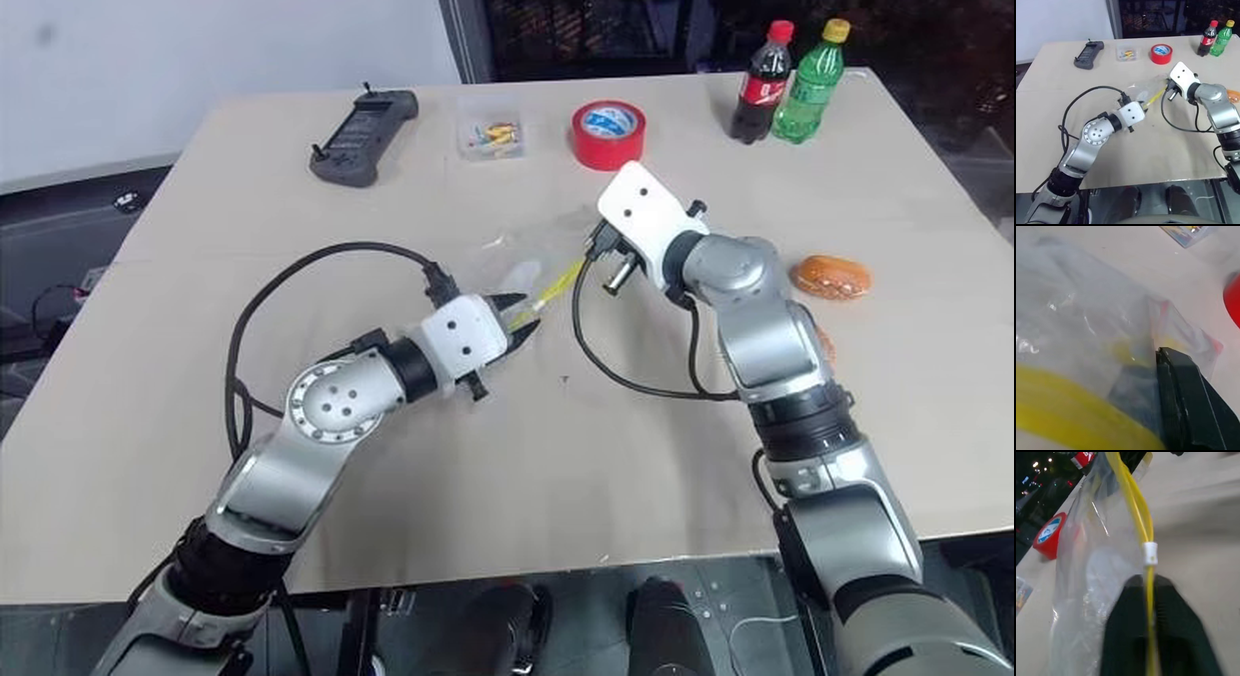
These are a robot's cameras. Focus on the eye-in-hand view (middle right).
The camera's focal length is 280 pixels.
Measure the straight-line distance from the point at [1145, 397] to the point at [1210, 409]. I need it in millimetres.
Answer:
Roughly 16 millimetres
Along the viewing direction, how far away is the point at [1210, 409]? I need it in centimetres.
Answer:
Roughly 6.6 centimetres
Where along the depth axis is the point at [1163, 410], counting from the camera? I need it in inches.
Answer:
Roughly 2.7 inches
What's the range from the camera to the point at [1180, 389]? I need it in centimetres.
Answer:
Roughly 6.8 centimetres
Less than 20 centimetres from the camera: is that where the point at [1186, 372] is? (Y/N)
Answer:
Y
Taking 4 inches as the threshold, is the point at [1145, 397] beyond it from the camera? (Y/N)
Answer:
N
